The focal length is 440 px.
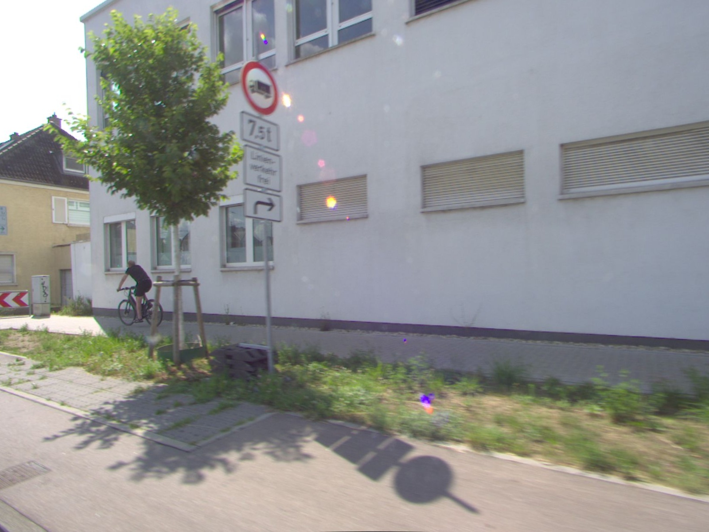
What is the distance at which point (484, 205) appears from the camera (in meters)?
7.81

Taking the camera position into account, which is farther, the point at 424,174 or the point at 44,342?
the point at 44,342

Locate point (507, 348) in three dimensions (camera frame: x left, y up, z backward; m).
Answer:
(-2.50, -1.29, -6.98)

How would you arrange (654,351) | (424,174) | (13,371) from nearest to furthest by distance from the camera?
(654,351), (13,371), (424,174)

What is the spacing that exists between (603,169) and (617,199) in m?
0.57

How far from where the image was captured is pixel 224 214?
1207cm

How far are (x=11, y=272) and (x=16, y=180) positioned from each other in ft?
14.0

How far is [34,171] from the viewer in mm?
22627

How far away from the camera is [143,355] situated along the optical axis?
7.31m

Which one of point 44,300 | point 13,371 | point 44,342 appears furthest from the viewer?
point 44,300

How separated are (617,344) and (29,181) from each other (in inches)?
1011

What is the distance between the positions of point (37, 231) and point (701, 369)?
87.6ft

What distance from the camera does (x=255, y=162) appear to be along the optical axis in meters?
5.03

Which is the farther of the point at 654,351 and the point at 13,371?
the point at 13,371

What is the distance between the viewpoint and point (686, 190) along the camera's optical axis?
620 cm

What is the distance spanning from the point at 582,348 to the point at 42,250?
82.4 feet

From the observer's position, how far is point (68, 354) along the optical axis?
25.5 feet

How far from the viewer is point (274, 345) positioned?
7577 mm

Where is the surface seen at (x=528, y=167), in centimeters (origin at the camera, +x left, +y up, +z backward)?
(-302, 164, -743)

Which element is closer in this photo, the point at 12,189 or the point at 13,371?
the point at 13,371

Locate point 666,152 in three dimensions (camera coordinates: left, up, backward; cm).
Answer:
(-474, 166, -645)

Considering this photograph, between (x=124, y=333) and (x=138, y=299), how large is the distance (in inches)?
64.3

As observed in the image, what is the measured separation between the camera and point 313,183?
33.3 feet
